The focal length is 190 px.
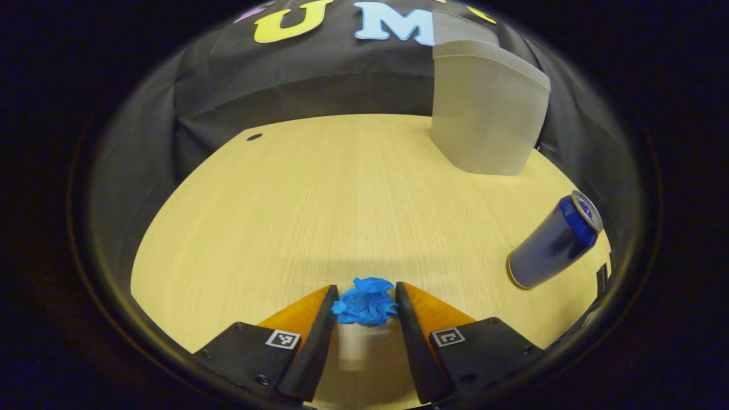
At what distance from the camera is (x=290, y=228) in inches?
7.83

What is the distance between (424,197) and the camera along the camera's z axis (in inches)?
9.18

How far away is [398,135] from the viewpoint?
0.407 m

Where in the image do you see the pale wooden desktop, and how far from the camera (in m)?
[319, 199], 0.236 m

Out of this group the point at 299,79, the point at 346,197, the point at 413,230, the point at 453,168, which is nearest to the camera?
the point at 413,230

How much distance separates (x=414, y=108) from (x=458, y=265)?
2.352 feet

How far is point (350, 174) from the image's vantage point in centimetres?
27.9

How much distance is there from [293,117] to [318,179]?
0.580 meters

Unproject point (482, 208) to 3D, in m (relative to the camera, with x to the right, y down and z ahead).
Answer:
(0.168, -0.003, 0.215)

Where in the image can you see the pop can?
(553, 241)

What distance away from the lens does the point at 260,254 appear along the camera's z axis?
171 millimetres

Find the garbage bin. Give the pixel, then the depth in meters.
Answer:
(484,108), 0.191 meters

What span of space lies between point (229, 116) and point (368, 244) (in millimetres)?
915

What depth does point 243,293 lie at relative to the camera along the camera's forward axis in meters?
0.135

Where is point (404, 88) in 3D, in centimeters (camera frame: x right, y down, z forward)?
(16.4, -53.9, 55.2)

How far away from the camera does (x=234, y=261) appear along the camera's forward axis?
0.535ft

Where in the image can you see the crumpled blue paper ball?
(364, 300)

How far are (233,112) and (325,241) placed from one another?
2.830 feet

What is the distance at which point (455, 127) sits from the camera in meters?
0.262

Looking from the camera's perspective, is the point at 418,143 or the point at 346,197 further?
the point at 418,143
